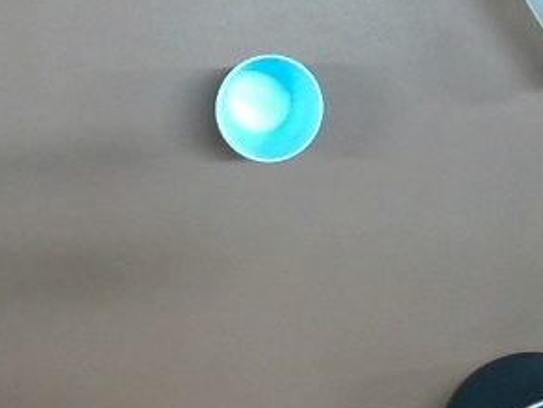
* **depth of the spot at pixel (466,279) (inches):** 25.3
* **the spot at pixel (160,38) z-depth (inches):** 22.5
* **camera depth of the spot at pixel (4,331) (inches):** 23.9
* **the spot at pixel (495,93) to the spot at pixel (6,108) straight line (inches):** 15.9
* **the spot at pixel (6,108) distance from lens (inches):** 22.3
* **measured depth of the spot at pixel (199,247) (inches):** 24.0
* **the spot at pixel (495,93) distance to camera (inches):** 24.1
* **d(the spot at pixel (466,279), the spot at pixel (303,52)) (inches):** 9.5
